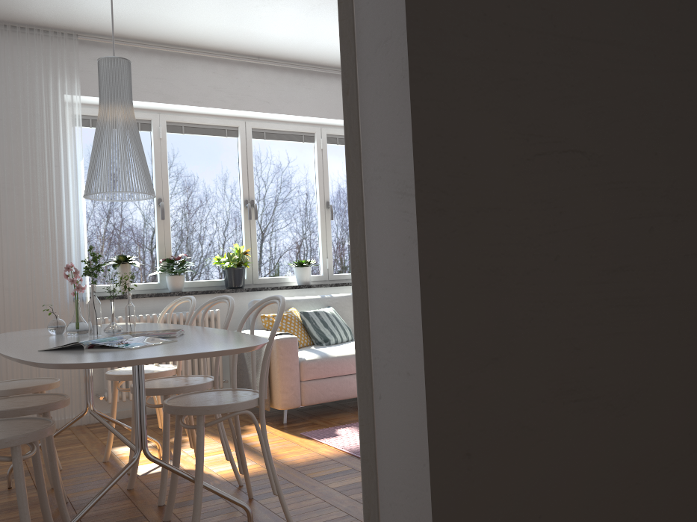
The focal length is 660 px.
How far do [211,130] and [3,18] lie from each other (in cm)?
174

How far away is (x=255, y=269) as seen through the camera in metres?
5.88

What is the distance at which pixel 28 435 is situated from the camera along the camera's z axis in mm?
2216

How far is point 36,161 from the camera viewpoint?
4.78 m

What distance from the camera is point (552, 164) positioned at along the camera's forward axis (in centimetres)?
79

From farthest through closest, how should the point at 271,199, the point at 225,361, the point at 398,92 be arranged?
the point at 271,199 → the point at 225,361 → the point at 398,92

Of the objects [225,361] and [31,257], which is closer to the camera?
[31,257]

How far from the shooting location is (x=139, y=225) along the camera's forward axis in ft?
17.8

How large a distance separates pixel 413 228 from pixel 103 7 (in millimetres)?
4568

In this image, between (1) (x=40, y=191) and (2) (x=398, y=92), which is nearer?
(2) (x=398, y=92)

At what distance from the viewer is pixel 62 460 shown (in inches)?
153

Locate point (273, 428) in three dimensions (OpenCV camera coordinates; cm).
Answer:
(-50, 112, 443)

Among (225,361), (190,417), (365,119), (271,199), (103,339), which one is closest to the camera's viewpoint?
(365,119)

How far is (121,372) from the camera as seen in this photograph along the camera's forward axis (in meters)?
3.75

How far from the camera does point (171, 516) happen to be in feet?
9.13

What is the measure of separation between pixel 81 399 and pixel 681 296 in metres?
4.70

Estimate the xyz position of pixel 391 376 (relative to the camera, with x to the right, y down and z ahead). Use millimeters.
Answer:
(48, 129, 736)

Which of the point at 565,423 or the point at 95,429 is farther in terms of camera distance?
the point at 95,429

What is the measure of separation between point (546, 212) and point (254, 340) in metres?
1.70

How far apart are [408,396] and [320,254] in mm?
5552

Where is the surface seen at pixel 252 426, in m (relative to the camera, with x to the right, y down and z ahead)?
(-0.65, 1.13, 4.54)

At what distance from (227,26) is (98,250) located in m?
2.01

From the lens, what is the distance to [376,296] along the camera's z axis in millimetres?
757
